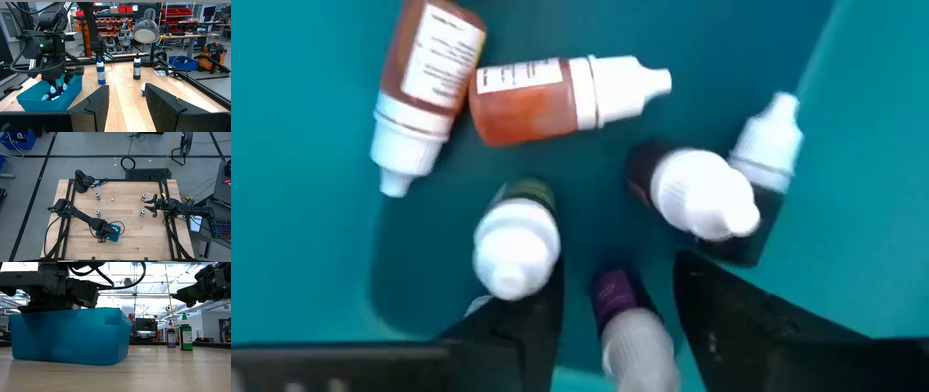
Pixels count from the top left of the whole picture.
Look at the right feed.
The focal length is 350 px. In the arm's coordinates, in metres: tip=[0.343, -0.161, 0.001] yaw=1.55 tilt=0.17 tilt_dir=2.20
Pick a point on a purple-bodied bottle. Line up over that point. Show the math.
Purple-bodied bottle: at (626, 320)
Going straight down, the gripper lands at: (615, 260)
Gap right in the image ≈ -0.003 m
Gap up in the image ≈ -0.002 m
Image right, in the arm's axes = (cos(yaw), sin(yaw)) = (cos(1.55), sin(1.55)) = (0.021, 1.000)
Image up, in the arm's axes = (-sin(yaw), cos(yaw)) = (-1.000, 0.021)
Move = gap right · image right + gap up · image up = -0.003 · (0.021, 1.000) + (-0.002) · (-1.000, 0.021) = (0.002, -0.003) m
Target = tip + move = (0.343, -0.161) + (0.002, -0.003) = (0.345, -0.164) m
Length of the move = √(0.002² + (-0.003)²) = 0.004 m
Lined up before the move (within 0.02 m)? 0.004 < 0.02, so yes
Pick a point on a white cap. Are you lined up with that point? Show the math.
White cap: at (517, 242)
Going straight down, the gripper lands at: (615, 260)
Gap right in the image ≈ -0.026 m
Gap up in the image ≈ 0.021 m
Image right, in the arm's axes = (cos(yaw), sin(yaw)) = (cos(1.55), sin(1.55)) = (0.021, 1.000)
Image up, in the arm's axes = (-sin(yaw), cos(yaw)) = (-1.000, 0.021)
Move = gap right · image right + gap up · image up = -0.026 · (0.021, 1.000) + 0.021 · (-1.000, 0.021) = (-0.022, -0.026) m
Target = tip + move = (0.343, -0.161) + (-0.022, -0.026) = (0.321, -0.187) m
Length of the move = √((-0.022)² + (-0.026)²) = 0.034 m
Lined up (within 0.02 m)? 0.034 ≥ 0.02, so no
